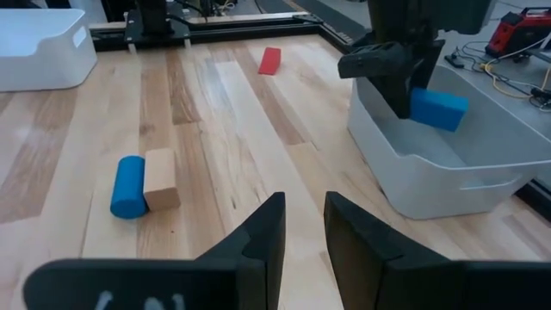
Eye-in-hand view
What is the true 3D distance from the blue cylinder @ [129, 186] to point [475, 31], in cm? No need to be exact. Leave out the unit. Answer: 35
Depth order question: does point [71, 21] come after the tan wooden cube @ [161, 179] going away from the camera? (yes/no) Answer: yes
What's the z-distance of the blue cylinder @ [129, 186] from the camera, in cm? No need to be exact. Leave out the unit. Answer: 26
